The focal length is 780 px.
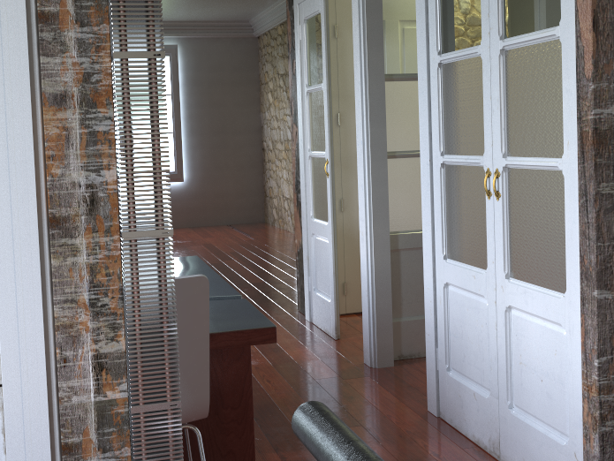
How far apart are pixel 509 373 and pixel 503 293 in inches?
11.9

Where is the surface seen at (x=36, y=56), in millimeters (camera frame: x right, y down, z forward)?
(-594, -381, 1678)

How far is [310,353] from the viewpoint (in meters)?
4.70

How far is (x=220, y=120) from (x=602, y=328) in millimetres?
9854

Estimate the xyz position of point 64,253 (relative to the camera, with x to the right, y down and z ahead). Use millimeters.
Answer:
(-537, 50, 1717)

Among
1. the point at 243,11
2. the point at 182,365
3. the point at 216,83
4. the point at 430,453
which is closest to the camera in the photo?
the point at 182,365

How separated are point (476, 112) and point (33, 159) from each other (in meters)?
1.92

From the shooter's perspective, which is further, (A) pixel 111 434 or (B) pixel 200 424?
(B) pixel 200 424

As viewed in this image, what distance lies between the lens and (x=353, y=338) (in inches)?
197

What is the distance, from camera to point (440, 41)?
3.33 m

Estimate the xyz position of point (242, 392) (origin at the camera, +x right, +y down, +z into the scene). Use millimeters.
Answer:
(-252, 629, 3087)

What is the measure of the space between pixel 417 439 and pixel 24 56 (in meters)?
2.38

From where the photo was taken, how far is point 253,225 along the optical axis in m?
11.5

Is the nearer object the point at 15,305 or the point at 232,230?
the point at 15,305

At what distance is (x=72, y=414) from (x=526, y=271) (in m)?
1.73

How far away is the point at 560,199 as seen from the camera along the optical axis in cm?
262

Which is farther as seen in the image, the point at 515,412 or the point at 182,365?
the point at 515,412

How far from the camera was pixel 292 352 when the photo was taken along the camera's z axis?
4729mm

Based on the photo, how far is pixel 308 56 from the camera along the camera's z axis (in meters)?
5.14

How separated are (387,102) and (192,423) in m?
2.13

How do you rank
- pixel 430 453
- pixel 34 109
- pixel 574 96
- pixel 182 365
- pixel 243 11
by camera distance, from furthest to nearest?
1. pixel 243 11
2. pixel 430 453
3. pixel 574 96
4. pixel 182 365
5. pixel 34 109

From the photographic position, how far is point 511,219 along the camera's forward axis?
9.57 ft

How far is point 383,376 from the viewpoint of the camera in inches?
166
